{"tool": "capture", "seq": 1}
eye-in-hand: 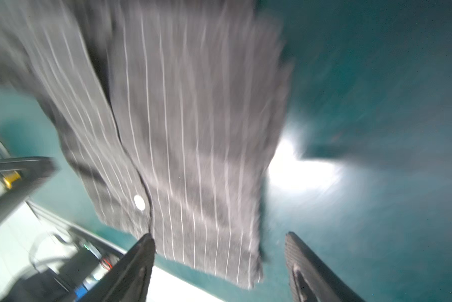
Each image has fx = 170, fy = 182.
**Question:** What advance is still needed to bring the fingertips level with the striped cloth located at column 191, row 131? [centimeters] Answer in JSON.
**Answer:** {"result_cm": 6.0}

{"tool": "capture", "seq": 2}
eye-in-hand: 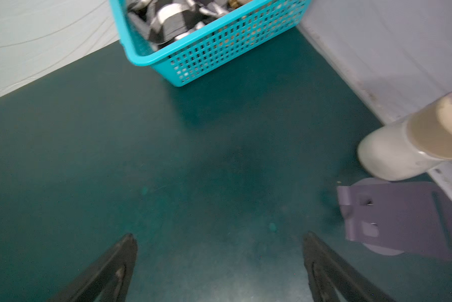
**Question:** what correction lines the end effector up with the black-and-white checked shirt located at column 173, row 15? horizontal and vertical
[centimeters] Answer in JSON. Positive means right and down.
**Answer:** {"right_cm": -6.5, "down_cm": -14.1}

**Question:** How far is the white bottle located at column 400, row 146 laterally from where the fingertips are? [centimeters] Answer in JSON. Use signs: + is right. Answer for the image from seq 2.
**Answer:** {"right_cm": 20.7}

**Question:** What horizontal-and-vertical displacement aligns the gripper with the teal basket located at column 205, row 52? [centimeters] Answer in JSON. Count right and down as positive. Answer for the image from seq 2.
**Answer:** {"right_cm": -1.5, "down_cm": -9.2}

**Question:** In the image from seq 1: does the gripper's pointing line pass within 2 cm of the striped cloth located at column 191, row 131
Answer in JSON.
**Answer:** {"result": false}

